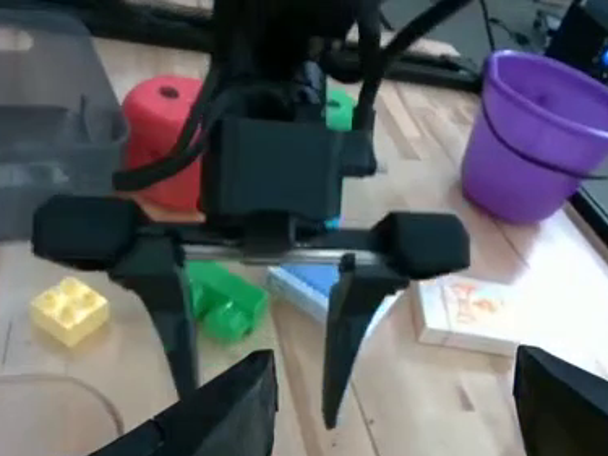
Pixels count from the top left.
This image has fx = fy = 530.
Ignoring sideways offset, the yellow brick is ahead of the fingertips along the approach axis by 7.8 inches.
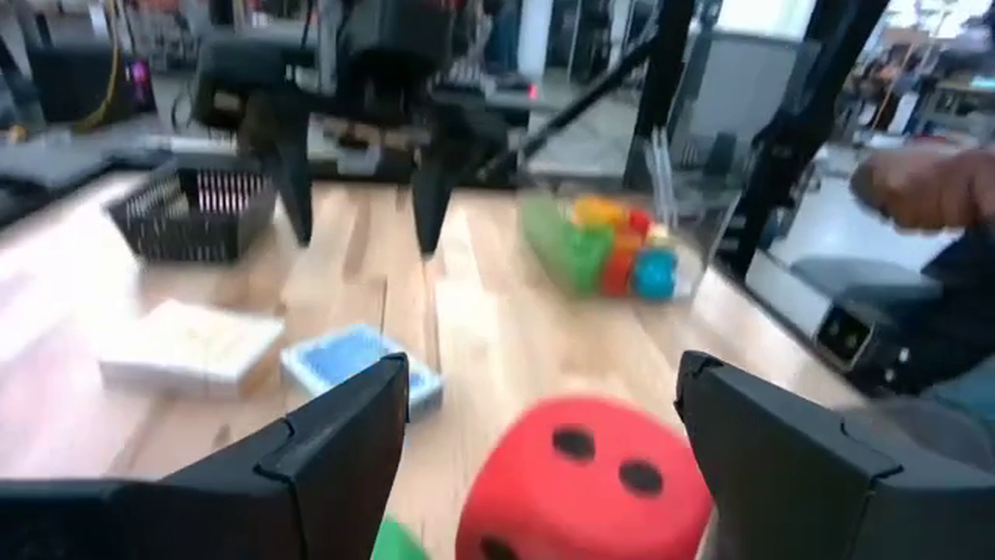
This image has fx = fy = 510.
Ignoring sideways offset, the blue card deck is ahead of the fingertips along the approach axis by 7.8 inches.
